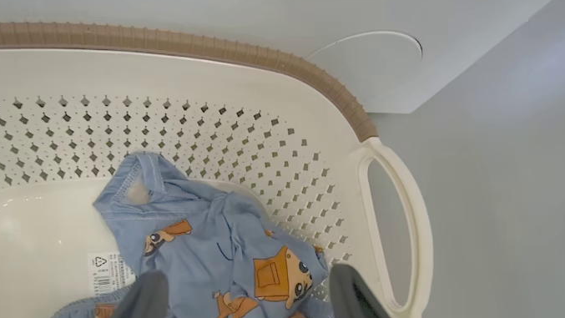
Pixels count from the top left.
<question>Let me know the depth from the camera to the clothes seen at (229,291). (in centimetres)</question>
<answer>27.9 centimetres.</answer>
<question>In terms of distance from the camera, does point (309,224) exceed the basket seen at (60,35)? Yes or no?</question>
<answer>Yes.</answer>
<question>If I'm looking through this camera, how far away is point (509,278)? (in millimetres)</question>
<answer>443 millimetres.</answer>
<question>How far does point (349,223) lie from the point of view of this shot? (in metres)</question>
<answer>0.273 metres.</answer>
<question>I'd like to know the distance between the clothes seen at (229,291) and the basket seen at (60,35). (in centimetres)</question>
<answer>18.7 centimetres.</answer>
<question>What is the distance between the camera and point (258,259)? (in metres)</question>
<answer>0.292 metres.</answer>
